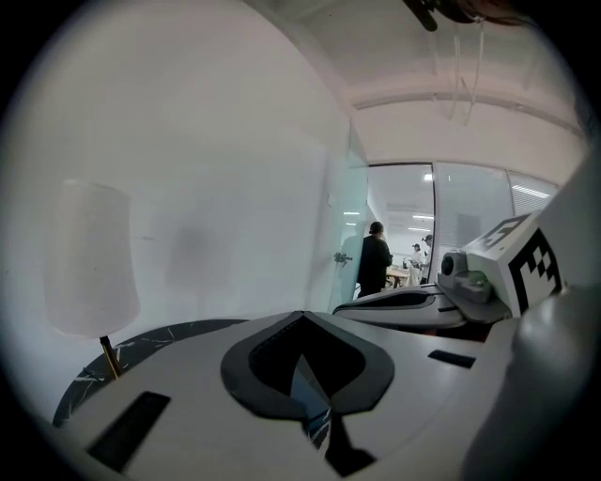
pixel (277, 253) camera distance (inches): 28.6
pixel (204, 258) depth (from camera) (inches): 17.4
estimated 3D distance, pixel (208, 311) to pixel (349, 240) (inches): 50.5
